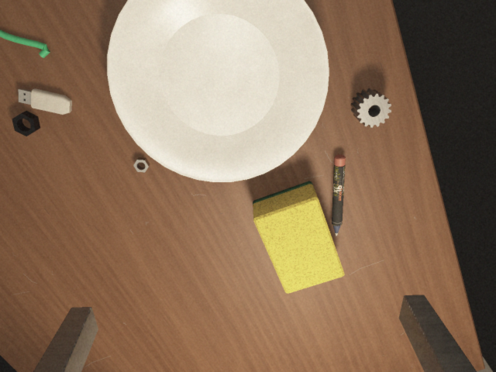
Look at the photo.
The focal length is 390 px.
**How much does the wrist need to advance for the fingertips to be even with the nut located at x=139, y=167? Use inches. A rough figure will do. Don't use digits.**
ten inches

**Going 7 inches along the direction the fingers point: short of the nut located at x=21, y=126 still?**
yes

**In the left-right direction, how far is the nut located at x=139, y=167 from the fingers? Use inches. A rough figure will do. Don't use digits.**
left four inches

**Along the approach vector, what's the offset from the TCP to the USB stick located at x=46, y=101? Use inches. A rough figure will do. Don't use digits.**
ten inches

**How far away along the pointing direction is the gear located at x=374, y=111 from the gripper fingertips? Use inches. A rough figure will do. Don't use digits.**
ten inches

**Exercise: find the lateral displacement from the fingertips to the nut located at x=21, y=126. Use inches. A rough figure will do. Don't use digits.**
left eight inches

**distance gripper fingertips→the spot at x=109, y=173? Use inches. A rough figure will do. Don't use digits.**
twelve inches

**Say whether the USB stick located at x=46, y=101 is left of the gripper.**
yes

